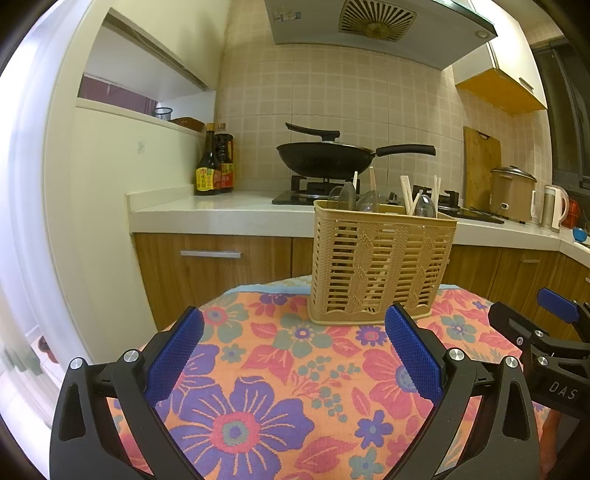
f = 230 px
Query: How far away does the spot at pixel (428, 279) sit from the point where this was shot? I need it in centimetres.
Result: Approx. 26.0 cm
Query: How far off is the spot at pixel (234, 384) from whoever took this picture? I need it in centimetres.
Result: Approx. 17.7 cm
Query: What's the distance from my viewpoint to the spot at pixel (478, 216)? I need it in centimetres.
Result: Approx. 52.4 cm
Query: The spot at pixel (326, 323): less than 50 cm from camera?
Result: Yep
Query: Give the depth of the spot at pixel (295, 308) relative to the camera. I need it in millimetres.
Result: Approx. 306 mm
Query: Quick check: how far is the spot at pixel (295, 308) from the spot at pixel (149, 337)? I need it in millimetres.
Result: Approx. 495 mm
